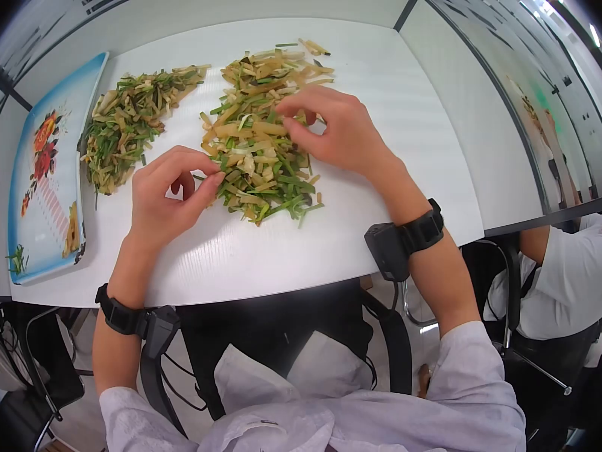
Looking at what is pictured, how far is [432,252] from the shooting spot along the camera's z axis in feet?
0.754

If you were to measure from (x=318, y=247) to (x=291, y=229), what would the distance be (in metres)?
0.038

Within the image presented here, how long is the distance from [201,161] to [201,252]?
11.4cm

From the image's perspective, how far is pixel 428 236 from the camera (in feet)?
0.748

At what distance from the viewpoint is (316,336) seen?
1.335 feet

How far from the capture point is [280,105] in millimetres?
221

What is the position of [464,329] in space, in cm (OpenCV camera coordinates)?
(20.3, 13.0, 21.3)

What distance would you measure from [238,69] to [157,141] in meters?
0.155

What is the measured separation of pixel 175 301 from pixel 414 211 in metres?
0.295

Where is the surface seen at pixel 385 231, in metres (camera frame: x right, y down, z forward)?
(0.092, 0.006, 0.238)

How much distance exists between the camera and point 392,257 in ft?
0.801

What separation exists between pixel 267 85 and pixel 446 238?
0.982 feet

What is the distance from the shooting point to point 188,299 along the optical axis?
0.240 metres

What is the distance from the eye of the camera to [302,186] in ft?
0.863

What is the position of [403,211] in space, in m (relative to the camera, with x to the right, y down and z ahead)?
(0.113, -0.016, 0.237)

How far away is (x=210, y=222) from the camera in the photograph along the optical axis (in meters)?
0.255

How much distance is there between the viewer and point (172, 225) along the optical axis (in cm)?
19.8
